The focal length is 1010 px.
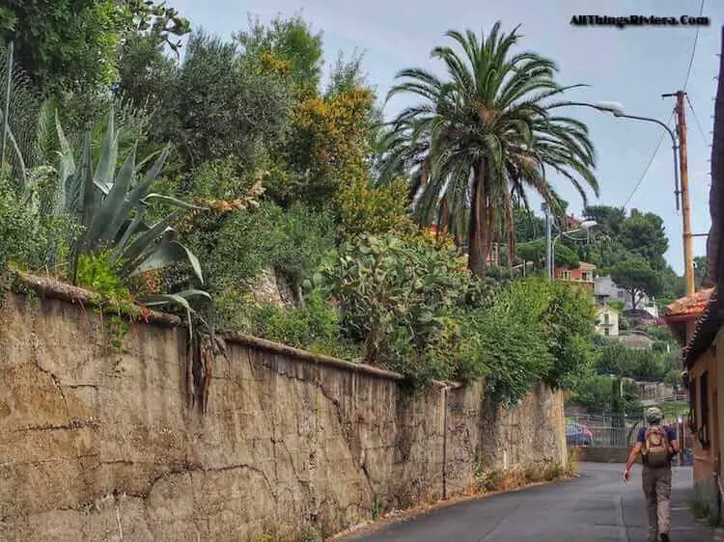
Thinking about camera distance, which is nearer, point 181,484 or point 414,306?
point 181,484

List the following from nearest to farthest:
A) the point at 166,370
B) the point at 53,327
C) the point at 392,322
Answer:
the point at 53,327, the point at 166,370, the point at 392,322

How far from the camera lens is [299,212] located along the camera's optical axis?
2364 cm

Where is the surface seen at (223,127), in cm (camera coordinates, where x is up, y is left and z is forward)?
(288, 278, 2023)

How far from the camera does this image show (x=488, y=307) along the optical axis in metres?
26.8

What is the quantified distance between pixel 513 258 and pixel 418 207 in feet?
10.9

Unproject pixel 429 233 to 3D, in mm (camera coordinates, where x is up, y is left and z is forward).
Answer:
(1082, -1952, 29359)

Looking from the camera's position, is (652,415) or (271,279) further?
(271,279)

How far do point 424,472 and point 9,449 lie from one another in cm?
1299

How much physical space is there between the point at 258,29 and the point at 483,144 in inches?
331

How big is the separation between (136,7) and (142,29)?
1.79 metres

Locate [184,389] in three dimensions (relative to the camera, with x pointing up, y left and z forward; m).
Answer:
(-1.14, 1.71, 9.73)

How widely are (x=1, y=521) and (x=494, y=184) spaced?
71.7ft

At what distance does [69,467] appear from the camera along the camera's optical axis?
7703mm

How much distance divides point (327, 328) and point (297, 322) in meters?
1.16

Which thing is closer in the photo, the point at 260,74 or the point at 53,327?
the point at 53,327

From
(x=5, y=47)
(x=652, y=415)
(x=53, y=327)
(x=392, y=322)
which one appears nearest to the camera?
(x=53, y=327)

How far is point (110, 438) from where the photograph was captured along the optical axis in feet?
27.4

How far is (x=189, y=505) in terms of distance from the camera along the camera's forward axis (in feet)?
31.6

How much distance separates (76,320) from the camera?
7.99 meters

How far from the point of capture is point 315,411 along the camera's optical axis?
1356 cm

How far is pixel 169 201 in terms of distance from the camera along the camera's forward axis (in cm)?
962

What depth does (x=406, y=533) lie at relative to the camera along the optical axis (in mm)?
14156
